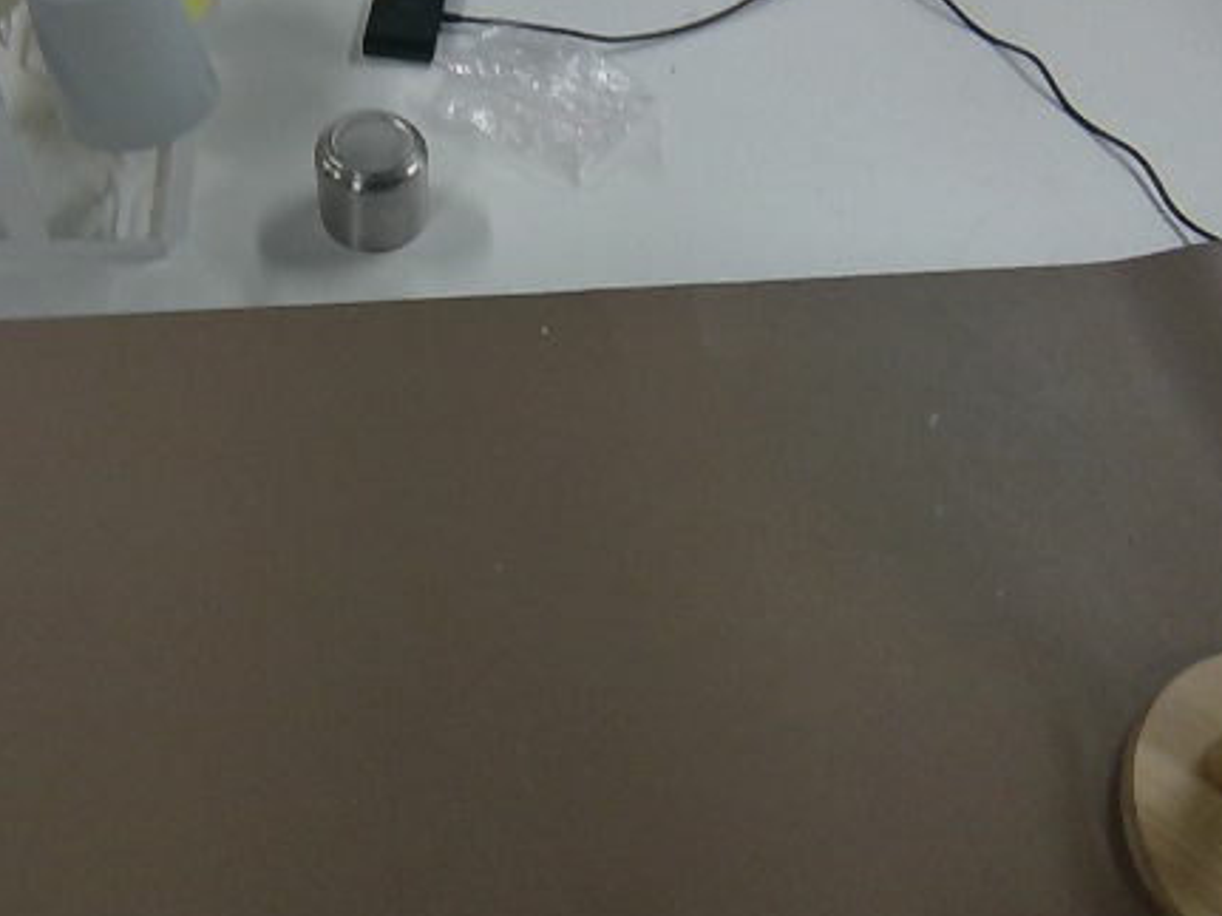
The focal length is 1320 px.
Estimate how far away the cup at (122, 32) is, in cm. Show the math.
Physical span ≈ 6.1 cm
Opposite edges: (46, 58), (183, 12)
Span in pixels = √((183 − 46)² + (58 − 12)²) = 145 px
Distance = focal length × physical span ÷ span in pixels = 1320 × 6.1 ÷ 145 = 55.5 cm
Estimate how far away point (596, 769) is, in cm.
44.9
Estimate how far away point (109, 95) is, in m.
0.576
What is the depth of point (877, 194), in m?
0.715
